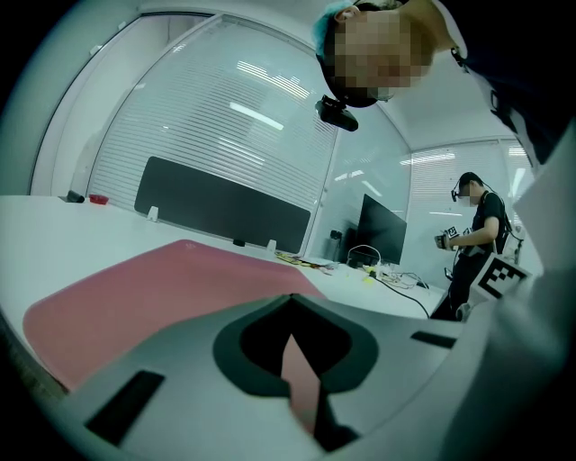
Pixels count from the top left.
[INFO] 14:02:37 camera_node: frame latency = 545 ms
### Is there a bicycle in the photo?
No, there isn't.

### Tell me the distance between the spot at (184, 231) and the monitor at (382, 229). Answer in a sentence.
The spot at (184, 231) and the monitor at (382, 229) are 112 centimetres apart.

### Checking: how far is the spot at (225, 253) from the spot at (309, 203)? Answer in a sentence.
The spot at (225, 253) and the spot at (309, 203) sit about 52 centimetres from each other.

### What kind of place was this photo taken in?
It was taken in an office-like room with glass walls and blinds.

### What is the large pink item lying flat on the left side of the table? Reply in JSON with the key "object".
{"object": "mat"}

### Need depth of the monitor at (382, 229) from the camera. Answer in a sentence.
The monitor at (382, 229) has a depth from the camera of 83 centimetres.

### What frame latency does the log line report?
The log line reports a frame latency of 545 ms.

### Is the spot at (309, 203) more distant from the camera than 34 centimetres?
yes

